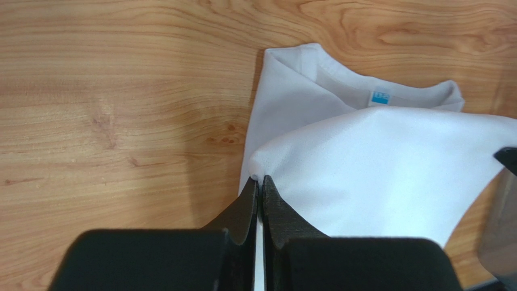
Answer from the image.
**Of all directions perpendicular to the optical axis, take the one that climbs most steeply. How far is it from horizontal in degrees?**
~25°

